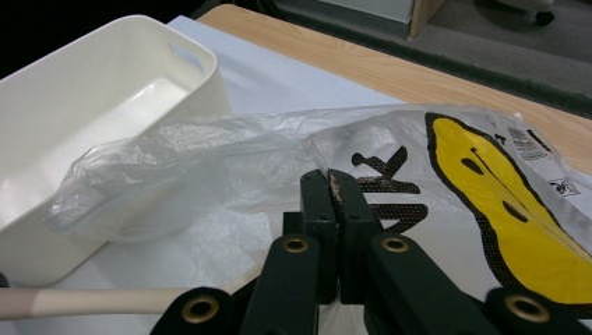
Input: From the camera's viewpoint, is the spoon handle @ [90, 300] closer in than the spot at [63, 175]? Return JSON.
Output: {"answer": true}
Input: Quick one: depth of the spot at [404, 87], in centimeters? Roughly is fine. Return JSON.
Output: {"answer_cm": 40}
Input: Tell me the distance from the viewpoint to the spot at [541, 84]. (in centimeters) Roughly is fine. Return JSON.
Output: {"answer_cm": 111}
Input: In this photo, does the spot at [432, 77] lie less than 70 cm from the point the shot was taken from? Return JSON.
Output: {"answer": true}
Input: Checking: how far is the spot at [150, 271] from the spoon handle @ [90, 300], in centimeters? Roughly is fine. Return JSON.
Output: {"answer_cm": 12}
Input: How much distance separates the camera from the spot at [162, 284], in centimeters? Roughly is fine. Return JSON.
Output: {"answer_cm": 27}
